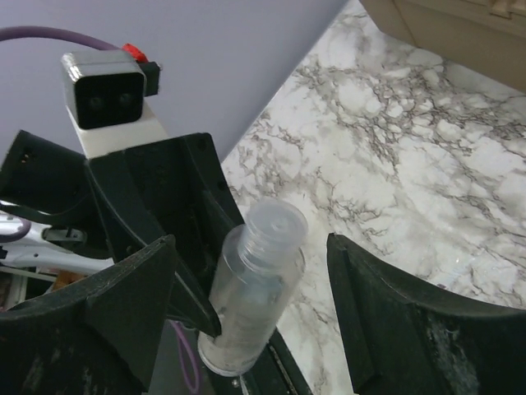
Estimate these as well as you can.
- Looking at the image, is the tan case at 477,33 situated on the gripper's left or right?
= right
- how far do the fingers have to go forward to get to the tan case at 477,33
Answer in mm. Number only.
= 263
